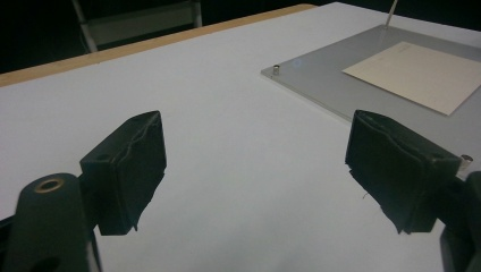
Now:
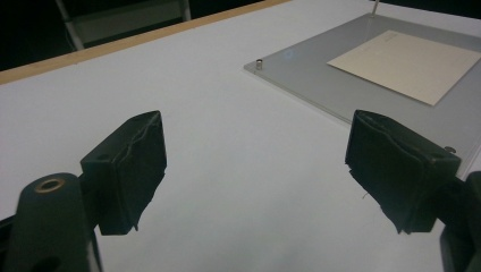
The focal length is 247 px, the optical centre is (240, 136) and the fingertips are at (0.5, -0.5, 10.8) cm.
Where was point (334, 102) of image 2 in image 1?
[349, 108]
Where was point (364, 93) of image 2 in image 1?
[379, 101]
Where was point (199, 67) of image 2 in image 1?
[216, 70]
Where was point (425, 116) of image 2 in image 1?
[441, 125]
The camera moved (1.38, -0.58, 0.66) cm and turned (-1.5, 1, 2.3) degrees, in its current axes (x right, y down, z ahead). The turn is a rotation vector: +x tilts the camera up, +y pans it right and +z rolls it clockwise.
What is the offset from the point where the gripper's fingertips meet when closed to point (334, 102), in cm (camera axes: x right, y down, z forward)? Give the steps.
Match in image 1: (349, 108)
Lens distortion: small
With the camera's turn undone = (349, 108) rotated by (1.5, -1, -2.3) degrees = (343, 97)
Disparity in x = 343 − 334 = 9 px, too small to triangulate
Depth ≈ 26.9 cm
Right of the camera = (x − centre x) × depth / focal length = (334 − 240) × 26.9 / 247 = 10.2 cm
Down from the camera = (y − centre y) × depth / focal length = (102 − 136) × 26.9 / 247 = -3.7 cm
Offset = (right, down, depth) − fingertips = (10.2, -3.7, 26.9) − (0.5, -0.5, 10.8) = (9.7, -3.2, 16.1) cm
Between the fingers? no
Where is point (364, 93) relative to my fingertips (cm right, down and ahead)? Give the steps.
Match in image 1: (379, 101)
Lens distortion: small
With the camera's turn undone = (379, 101) rotated by (1.5, -1, -2.3) degrees = (372, 89)
Disparity in x = 372 − 364 = 8 px, too small to triangulate
Depth ≈ 28.2 cm
Right of the camera = (x − centre x) × depth / focal length = (364 − 240) × 28.2 / 247 = 14.2 cm
Down from the camera = (y − centre y) × depth / focal length = (93 − 136) × 28.2 / 247 = -4.9 cm
Offset = (right, down, depth) − fingertips = (14.2, -4.9, 28.2) − (0.5, -0.5, 10.8) = (13.7, -4.4, 17.4) cm
Between the fingers? no
